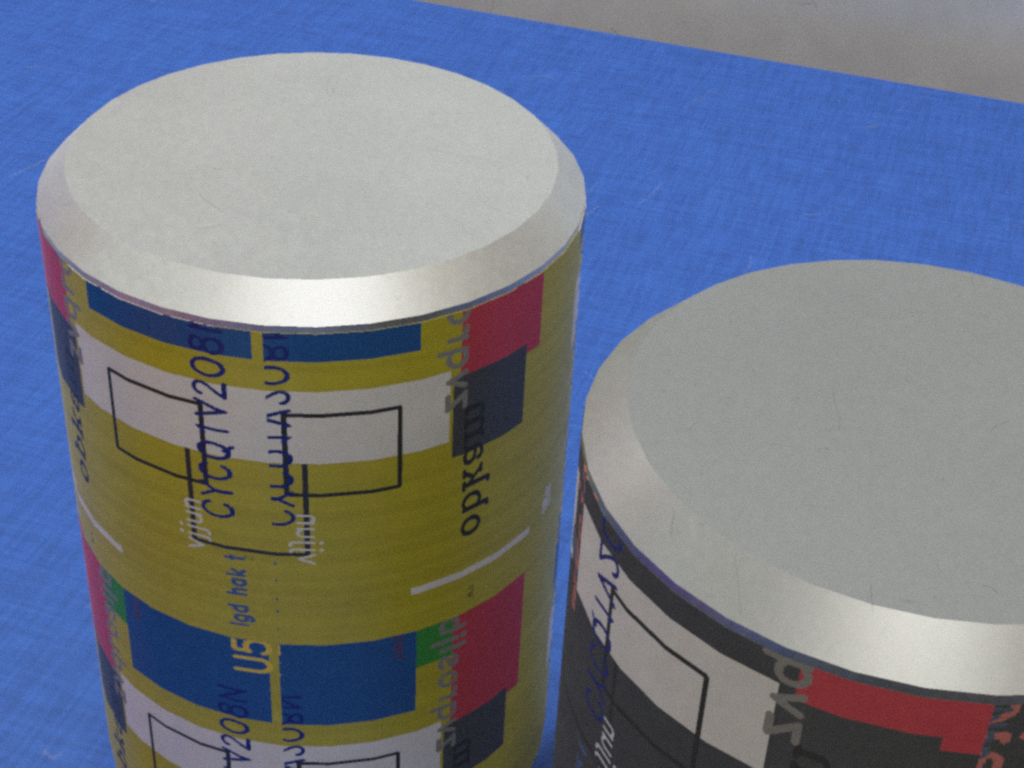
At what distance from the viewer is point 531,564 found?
9.44 inches

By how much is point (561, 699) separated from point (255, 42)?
1.248 ft

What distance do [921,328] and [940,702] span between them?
4.9 centimetres

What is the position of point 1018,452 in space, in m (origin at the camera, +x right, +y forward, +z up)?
(0.047, 0.153, -0.006)

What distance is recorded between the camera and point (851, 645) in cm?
13.5

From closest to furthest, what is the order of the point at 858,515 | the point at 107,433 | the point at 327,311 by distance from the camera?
the point at 858,515
the point at 327,311
the point at 107,433

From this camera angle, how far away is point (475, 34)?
532 mm

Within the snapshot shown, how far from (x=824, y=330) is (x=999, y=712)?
48 millimetres

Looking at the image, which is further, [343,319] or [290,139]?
[290,139]

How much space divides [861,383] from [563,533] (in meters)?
0.17

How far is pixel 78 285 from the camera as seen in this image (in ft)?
0.67

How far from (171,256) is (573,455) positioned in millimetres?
165

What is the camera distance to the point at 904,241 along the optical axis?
1.420ft

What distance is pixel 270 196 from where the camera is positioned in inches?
8.32

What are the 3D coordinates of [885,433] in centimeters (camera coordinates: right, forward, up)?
(3.5, 15.4, -0.5)

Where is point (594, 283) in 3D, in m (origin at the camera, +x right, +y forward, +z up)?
(0.021, 0.408, 0.025)

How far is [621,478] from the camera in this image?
0.15 meters

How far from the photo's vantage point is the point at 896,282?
0.18m

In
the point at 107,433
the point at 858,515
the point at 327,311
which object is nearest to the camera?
the point at 858,515

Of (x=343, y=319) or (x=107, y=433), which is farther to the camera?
(x=107, y=433)

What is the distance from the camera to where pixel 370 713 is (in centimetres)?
23.3

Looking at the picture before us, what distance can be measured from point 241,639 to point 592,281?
0.666 ft
